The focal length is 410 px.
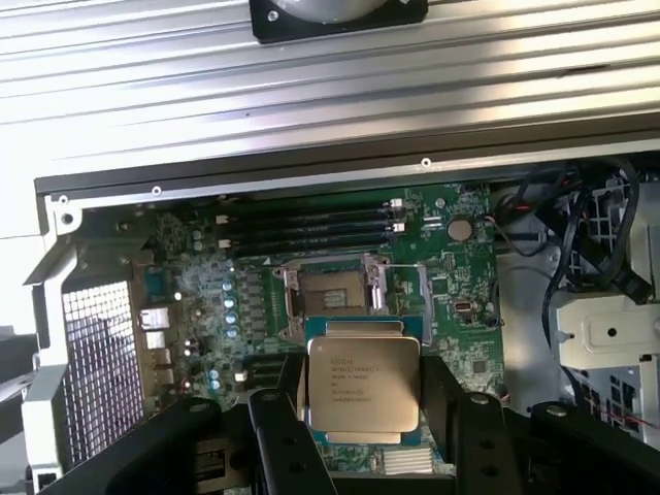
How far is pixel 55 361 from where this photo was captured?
0.755ft

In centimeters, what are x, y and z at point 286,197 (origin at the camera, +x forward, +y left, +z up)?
(35.6, 3.8, 4.8)

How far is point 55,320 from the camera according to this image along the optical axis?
22.7cm

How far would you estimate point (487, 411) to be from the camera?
0.095m

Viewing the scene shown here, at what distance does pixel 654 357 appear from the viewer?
270 mm

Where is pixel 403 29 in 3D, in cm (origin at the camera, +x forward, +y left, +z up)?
(36.5, -6.7, 20.2)

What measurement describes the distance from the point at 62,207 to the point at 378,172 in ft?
0.538

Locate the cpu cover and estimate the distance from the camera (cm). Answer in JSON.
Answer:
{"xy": [431, 299], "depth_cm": 35.4}

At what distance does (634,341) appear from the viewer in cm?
26.8

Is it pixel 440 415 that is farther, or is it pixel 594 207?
pixel 594 207

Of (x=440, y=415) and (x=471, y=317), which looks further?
(x=471, y=317)

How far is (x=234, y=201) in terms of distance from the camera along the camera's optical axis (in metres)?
0.356

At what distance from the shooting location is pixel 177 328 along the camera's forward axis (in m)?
0.362

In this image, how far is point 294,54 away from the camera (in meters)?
0.371

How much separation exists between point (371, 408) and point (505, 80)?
13.27 inches

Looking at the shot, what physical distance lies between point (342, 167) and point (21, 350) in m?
0.334

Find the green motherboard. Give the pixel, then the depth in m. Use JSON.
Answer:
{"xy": [470, 351], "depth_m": 0.355}

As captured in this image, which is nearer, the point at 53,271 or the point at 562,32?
the point at 53,271

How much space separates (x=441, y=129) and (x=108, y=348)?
1.068ft
